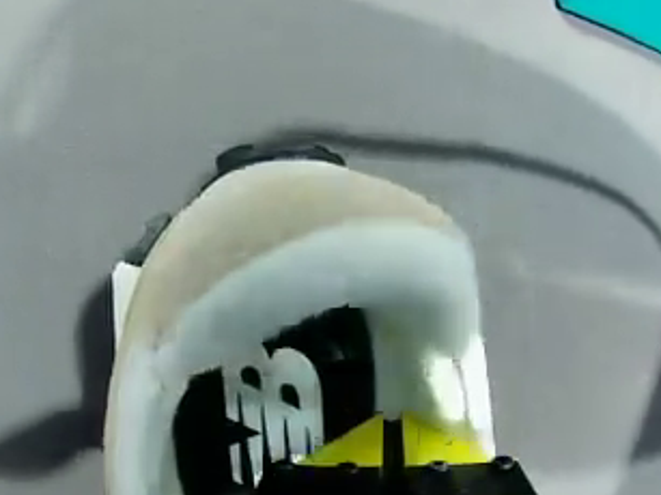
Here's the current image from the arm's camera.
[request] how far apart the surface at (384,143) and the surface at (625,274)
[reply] It comes to 0.168 m.
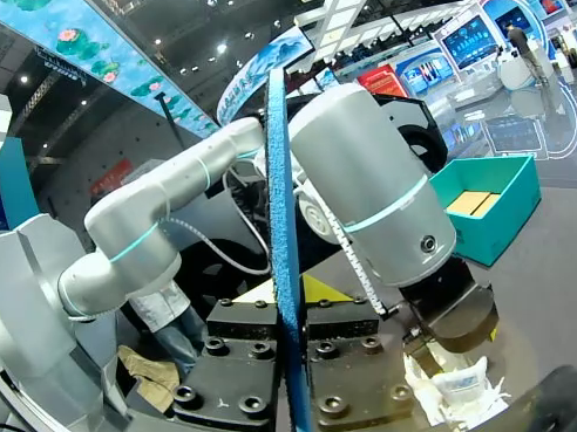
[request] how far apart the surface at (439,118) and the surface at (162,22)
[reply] It comes to 7.131 m.
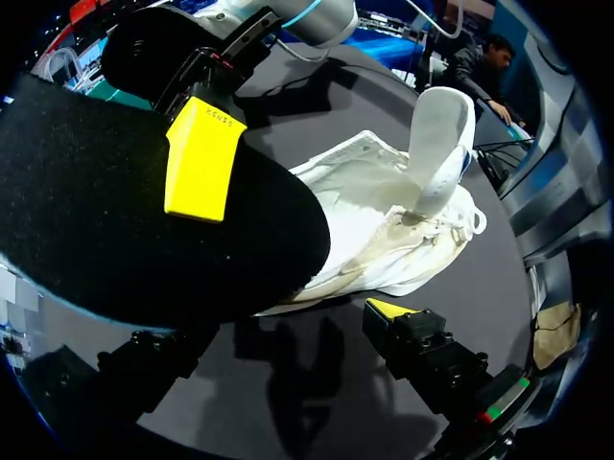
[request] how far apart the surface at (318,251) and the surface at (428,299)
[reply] It comes to 0.165 m.
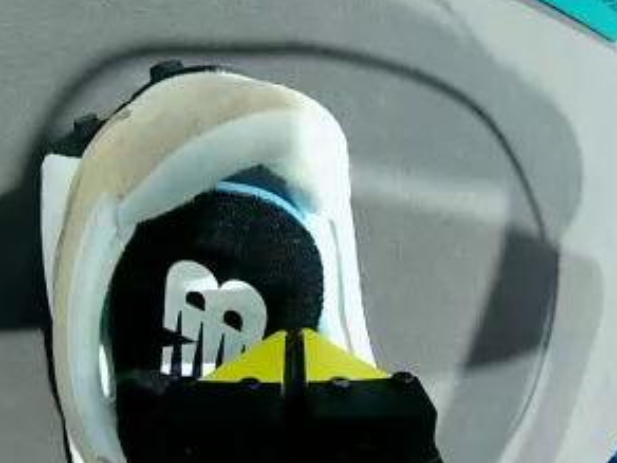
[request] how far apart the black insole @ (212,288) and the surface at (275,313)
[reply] It comes to 0.018 m.
